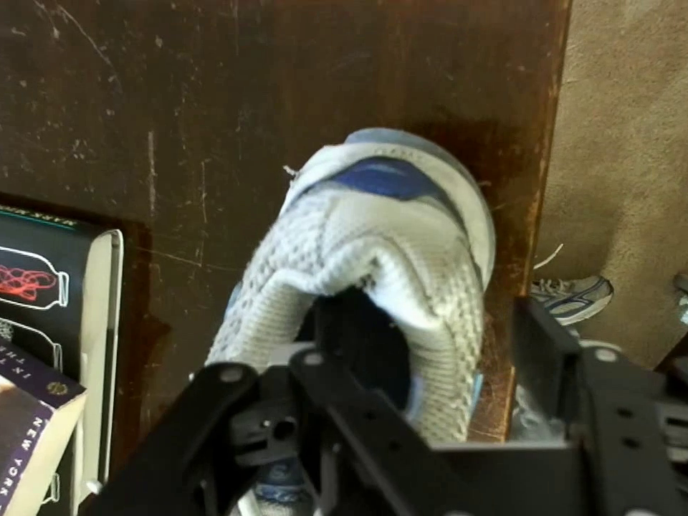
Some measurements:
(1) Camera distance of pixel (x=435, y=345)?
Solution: 0.145 meters
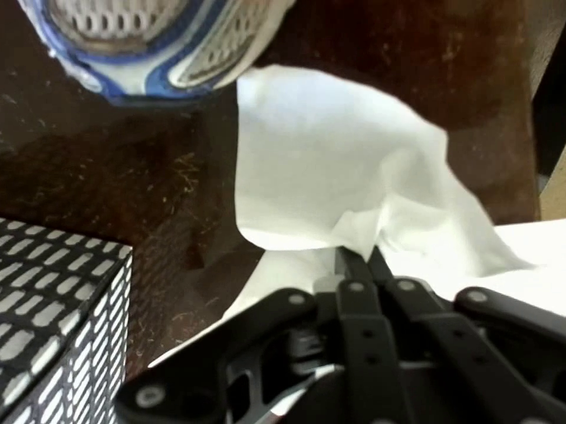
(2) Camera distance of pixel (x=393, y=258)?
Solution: 0.161 meters
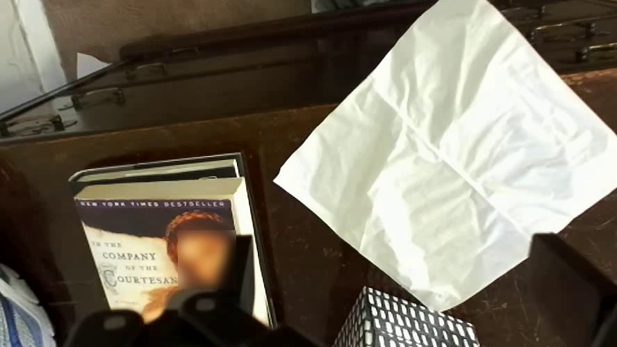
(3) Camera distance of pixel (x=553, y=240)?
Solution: 0.150 meters
